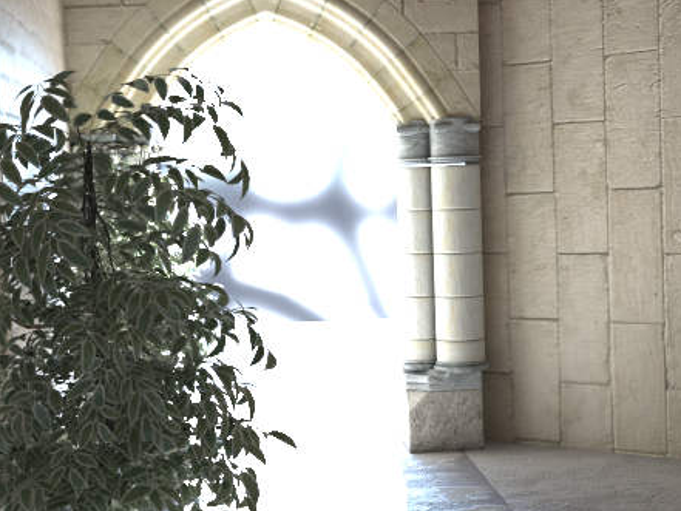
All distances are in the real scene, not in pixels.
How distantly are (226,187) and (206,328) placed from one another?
596cm

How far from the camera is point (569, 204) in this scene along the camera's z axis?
7142 mm

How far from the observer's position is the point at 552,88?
7176 millimetres

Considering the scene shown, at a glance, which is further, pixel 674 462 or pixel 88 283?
pixel 674 462

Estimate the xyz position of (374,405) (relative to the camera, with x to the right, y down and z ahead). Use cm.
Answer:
(23, 100, 904)

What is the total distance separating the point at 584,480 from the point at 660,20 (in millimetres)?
2283

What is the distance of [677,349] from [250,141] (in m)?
3.41

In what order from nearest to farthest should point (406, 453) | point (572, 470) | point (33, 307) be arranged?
point (33, 307) → point (572, 470) → point (406, 453)

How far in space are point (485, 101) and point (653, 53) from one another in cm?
103

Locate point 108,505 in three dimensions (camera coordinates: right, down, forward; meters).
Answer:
(-0.50, 0.54, 2.95)

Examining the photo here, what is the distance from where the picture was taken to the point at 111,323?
2.68m

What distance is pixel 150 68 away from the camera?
723 centimetres

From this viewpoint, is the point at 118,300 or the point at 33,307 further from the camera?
the point at 33,307

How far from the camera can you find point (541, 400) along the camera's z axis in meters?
7.31

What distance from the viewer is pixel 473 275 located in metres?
7.24

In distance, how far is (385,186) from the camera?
357 inches

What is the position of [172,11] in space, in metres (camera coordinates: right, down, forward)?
(-0.86, -1.24, 7.11)

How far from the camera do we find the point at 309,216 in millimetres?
9056

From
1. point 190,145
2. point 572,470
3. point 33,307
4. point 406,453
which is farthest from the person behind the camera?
point 190,145

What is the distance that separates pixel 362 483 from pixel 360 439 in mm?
1260

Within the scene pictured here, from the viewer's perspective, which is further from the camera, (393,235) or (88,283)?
(393,235)

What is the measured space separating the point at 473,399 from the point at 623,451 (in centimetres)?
83

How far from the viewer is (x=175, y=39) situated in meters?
7.20
